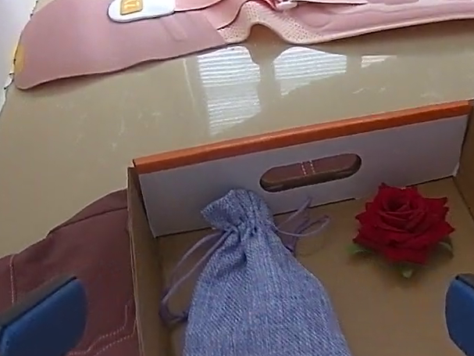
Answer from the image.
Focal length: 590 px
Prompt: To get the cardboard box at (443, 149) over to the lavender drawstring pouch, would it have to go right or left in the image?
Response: left

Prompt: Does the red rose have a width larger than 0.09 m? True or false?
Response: false

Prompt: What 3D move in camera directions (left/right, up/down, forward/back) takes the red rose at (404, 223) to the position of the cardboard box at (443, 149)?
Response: 0.036 m to the right, 0.045 m up and 0.038 m forward

